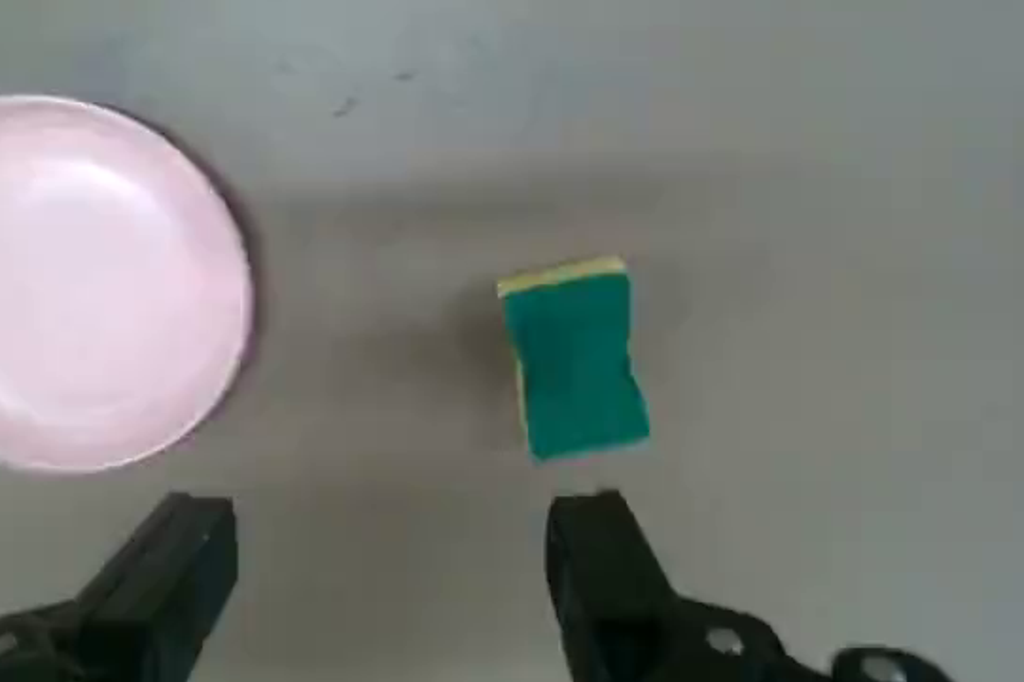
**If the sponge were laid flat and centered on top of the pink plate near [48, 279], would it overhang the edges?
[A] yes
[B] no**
B

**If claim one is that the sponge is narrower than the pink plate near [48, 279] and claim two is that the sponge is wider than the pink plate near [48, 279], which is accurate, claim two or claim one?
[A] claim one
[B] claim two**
A

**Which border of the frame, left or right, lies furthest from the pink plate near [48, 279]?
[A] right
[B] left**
A

